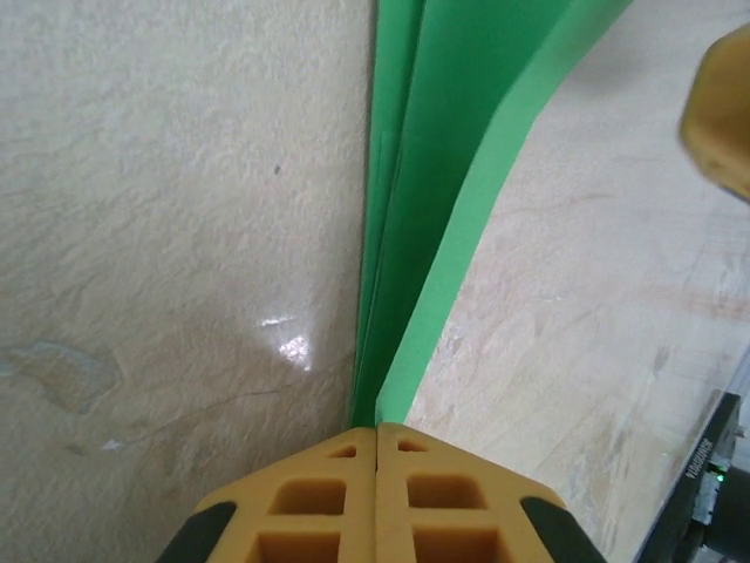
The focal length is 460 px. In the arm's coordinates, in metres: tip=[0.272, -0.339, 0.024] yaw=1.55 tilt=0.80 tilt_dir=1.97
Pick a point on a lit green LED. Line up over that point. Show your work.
Lit green LED: pixel (720, 477)
Where the gripper would land: (350, 432)
Gap right in the image ~ 0.333 m
Gap up in the image ~ -0.146 m
Image right, in the arm's axes = (cos(yaw), sin(yaw)) = (cos(1.55), sin(1.55)) = (0.021, 1.000)
Image up, in the arm's axes = (-sin(yaw), cos(yaw)) = (-1.000, 0.021)
Move = gap right * image right + gap up * image up = 0.333 * (0.021, 1.000) + (-0.146) * (-1.000, 0.021) = (0.153, 0.330) m
New position = tip + move = (0.272, -0.339) + (0.153, 0.330) = (0.425, -0.009) m
Length of the move = sqrt(0.153**2 + 0.330**2) = 0.364 m
Lined up already (within 0.02 m)? 0.364 >= 0.02, so no
